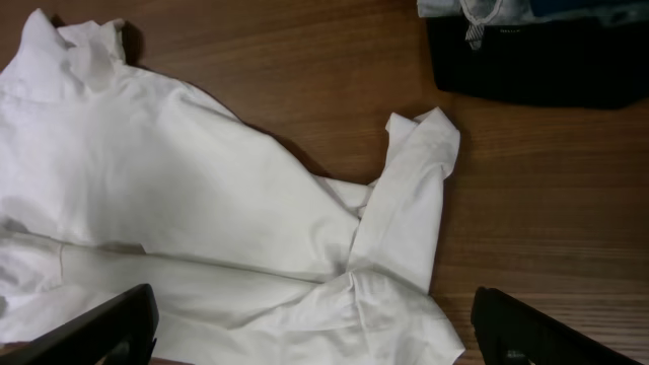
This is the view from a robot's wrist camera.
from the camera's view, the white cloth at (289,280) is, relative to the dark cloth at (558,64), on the left.
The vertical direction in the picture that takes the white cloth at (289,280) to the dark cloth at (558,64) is up.
